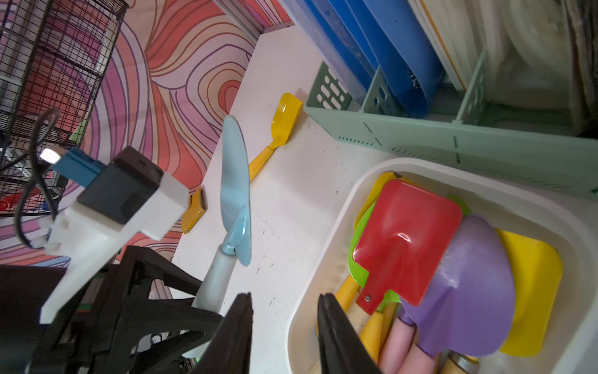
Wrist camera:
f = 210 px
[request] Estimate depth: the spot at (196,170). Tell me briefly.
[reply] Maybe 643 mm.
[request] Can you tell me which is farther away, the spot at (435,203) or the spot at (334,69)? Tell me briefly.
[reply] Looks like the spot at (334,69).
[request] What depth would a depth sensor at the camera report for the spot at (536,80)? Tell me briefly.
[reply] 176 mm or so.
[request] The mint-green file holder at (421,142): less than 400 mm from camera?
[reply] yes
